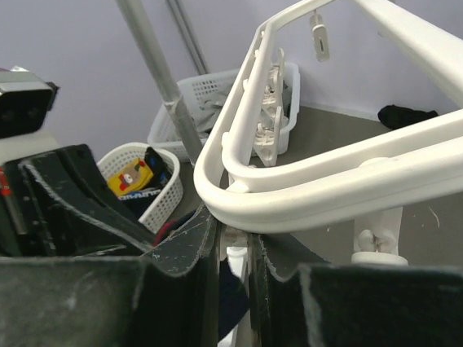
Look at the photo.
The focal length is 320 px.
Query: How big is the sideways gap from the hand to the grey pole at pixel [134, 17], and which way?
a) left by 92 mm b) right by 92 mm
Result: a
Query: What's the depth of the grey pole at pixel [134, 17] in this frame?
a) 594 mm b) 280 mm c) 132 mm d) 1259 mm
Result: b
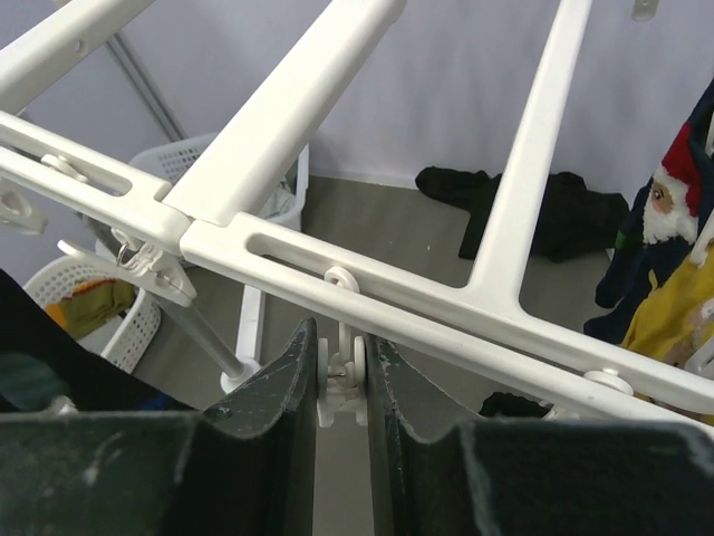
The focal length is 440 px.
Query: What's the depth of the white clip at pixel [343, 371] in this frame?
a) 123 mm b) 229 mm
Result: a
